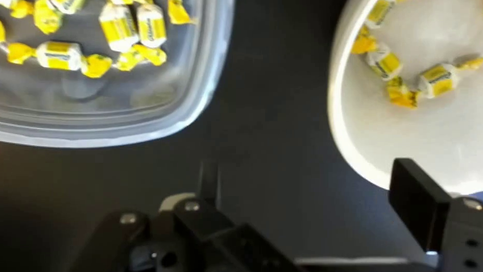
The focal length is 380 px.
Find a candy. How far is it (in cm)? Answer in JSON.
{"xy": [384, 63], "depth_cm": 24.5}
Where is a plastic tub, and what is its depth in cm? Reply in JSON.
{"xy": [27, 104], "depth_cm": 22.8}
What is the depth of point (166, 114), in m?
0.22
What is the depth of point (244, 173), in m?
0.31
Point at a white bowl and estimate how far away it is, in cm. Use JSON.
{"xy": [481, 134], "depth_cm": 23.4}
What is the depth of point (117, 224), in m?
0.11
